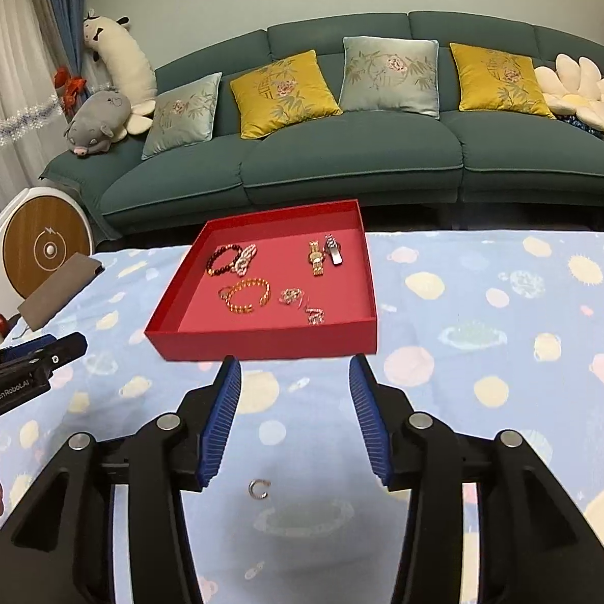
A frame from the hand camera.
width (the red tray seen at (232, 334)) (inches) = 10.0
measured depth of the gold watch seen at (317, 258) (inches) = 16.5
the red tray seen at (232, 334) camera range (inches) = 11.3
